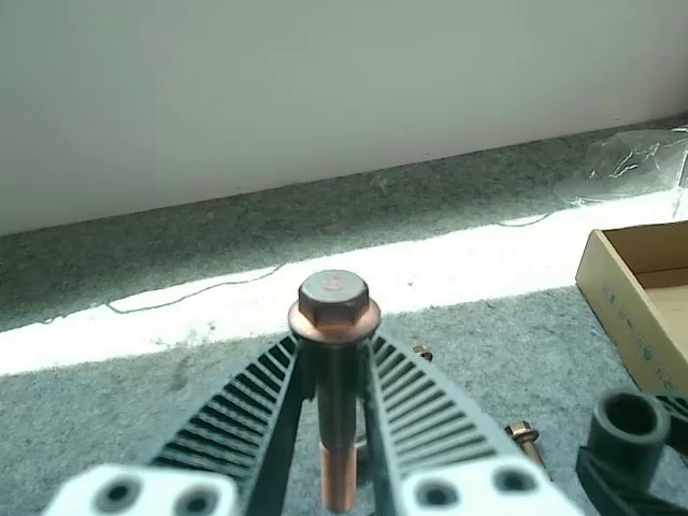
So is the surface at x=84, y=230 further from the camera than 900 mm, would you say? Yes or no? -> no
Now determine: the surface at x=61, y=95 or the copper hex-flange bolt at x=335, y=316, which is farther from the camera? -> The surface at x=61, y=95 is further away.
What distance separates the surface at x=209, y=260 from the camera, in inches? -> It's 17.1 in away.
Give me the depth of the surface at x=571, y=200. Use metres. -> Roughly 0.458 m from the viewpoint.
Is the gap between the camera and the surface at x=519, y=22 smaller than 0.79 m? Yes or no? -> yes
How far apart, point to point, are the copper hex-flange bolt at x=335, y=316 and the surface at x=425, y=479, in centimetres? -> The distance is about 3.8 cm.
